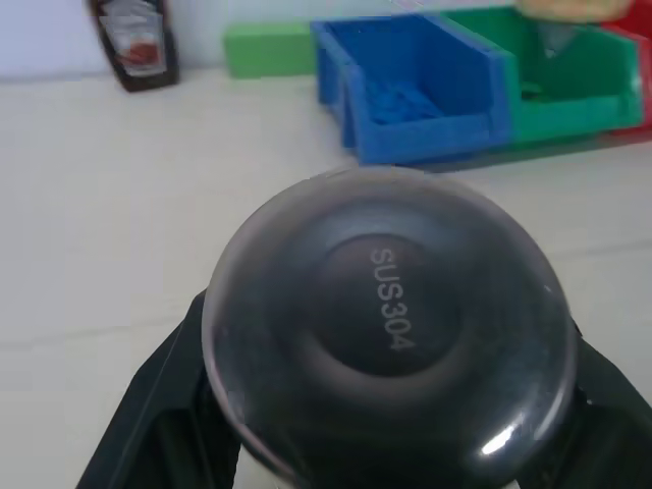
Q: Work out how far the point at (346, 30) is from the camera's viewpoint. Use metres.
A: 0.387 metres.
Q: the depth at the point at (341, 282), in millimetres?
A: 62 millimetres.
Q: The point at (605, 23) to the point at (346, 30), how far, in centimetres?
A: 23.7 centimetres.
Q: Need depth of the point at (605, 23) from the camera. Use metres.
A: 0.364 metres.
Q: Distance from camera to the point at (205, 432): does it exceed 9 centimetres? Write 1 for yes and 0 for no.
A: 0
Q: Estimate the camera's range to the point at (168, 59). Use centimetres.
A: 46.9 centimetres.
